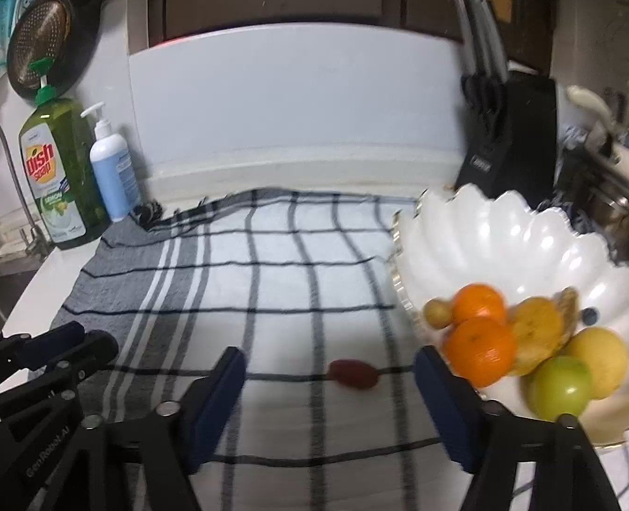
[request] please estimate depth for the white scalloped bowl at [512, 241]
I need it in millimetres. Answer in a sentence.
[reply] The white scalloped bowl at [512, 241] appears at a camera distance of 266 mm.
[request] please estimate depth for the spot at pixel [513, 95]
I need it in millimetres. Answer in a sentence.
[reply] The spot at pixel [513, 95] appears at a camera distance of 253 mm.
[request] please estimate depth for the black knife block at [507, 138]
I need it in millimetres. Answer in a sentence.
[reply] The black knife block at [507, 138] appears at a camera distance of 295 mm.
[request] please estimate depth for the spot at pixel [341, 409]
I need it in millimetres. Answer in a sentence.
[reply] The spot at pixel [341, 409] appears at a camera distance of 167 mm.
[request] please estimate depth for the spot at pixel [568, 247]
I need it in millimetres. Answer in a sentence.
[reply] The spot at pixel [568, 247] appears at a camera distance of 231 mm.
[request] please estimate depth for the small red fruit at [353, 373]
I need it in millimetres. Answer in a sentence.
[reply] The small red fruit at [353, 373] appears at a camera distance of 174 mm.
